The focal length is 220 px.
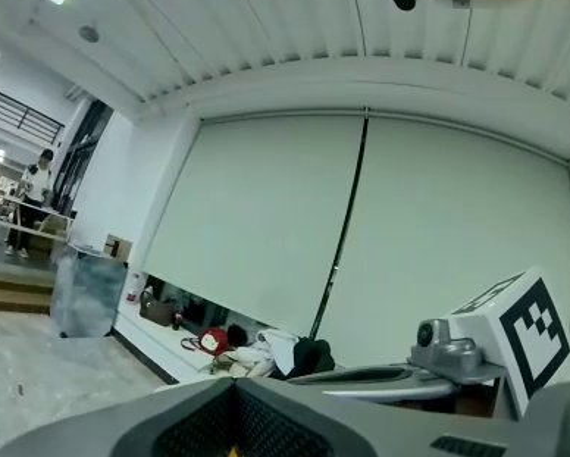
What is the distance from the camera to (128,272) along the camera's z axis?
67.68 inches

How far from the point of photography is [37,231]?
1.684 meters

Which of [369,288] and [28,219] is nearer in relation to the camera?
[369,288]

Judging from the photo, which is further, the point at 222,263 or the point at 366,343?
the point at 222,263

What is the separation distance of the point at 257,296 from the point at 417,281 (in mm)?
1059

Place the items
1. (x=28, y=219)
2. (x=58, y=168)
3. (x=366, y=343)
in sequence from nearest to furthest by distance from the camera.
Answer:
1. (x=366, y=343)
2. (x=28, y=219)
3. (x=58, y=168)

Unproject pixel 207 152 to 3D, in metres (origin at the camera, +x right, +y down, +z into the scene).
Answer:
(-0.747, -0.798, 2.143)

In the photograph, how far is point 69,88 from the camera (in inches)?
177.11

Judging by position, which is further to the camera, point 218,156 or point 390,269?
point 218,156

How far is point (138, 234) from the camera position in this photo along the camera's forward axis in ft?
6.024

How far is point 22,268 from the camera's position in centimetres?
137.8

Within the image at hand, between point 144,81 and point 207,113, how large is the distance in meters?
0.969

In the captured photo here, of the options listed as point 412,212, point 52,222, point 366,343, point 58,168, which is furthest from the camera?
point 58,168

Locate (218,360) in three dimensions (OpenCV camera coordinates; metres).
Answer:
(-0.392, 0.829, 1.181)

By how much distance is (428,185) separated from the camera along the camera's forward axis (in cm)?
145.9

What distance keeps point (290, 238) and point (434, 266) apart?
0.956 m

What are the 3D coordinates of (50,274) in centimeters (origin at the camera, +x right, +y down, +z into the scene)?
(-275.9, 43.4, 168.1)

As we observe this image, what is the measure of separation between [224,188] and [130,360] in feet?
5.671

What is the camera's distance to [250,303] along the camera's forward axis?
1.535 metres

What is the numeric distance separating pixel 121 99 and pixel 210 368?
3.307m

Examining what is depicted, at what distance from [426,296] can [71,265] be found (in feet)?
8.594

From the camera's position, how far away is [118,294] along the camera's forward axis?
1624 mm

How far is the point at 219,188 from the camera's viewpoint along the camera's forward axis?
6.370 feet
